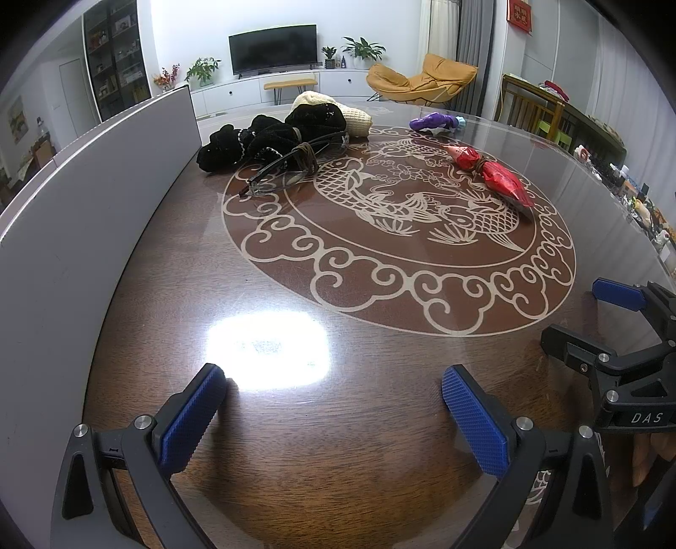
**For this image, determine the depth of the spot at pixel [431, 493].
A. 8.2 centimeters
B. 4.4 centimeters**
A

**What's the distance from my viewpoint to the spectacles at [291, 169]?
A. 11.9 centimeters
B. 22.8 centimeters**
B

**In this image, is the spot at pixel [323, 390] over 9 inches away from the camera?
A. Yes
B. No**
B

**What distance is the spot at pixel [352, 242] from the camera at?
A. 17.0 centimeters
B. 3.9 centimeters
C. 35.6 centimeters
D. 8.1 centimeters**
A

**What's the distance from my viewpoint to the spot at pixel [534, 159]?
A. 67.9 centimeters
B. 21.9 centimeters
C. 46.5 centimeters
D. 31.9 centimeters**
D

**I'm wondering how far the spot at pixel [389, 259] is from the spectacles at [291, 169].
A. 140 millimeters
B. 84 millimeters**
A

